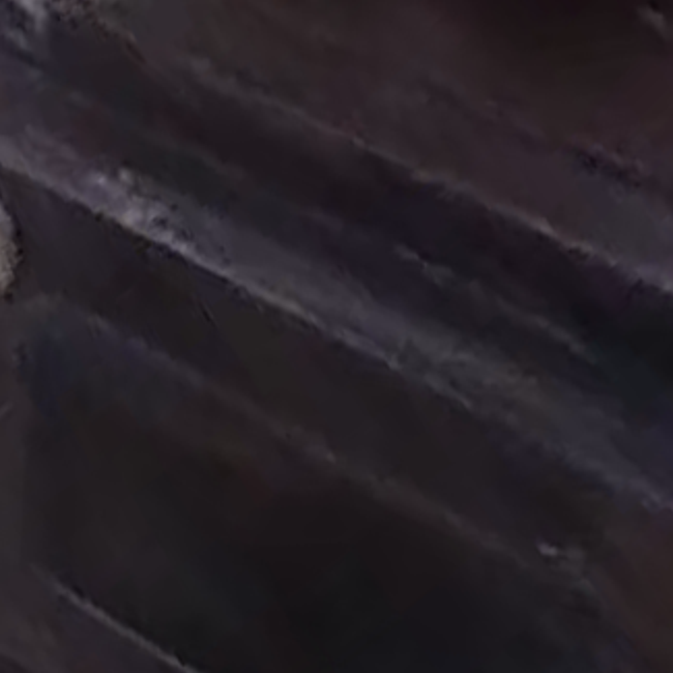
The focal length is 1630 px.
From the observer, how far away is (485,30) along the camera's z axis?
673 millimetres

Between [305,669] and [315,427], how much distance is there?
0.119 m

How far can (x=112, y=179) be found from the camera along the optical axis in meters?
0.660

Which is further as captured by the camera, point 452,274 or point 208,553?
point 208,553

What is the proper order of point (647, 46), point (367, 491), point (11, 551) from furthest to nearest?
point (11, 551), point (367, 491), point (647, 46)

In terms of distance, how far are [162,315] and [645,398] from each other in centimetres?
25.2

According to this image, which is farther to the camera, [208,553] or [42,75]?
[208,553]

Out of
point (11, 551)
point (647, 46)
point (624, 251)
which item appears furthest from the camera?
point (11, 551)

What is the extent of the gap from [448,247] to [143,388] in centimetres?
25.2

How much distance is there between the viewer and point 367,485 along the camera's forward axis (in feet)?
2.493

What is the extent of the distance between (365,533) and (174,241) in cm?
17.5

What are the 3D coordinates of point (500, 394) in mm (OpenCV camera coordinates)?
(60, 22, 619)

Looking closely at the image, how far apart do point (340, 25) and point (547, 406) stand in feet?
0.594

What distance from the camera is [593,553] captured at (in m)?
0.656

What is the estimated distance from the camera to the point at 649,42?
0.660 meters

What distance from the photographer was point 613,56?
26.10 inches

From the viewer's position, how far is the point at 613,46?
0.664 metres

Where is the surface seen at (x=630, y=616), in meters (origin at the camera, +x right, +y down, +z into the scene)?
(0.115, 0.110, 0.662)

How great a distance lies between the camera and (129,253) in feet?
2.480

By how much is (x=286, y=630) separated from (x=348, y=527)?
0.068 metres

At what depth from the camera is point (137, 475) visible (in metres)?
0.830

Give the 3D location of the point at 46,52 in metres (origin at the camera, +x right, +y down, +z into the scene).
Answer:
(-0.115, -0.113, 0.640)

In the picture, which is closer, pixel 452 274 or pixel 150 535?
pixel 452 274
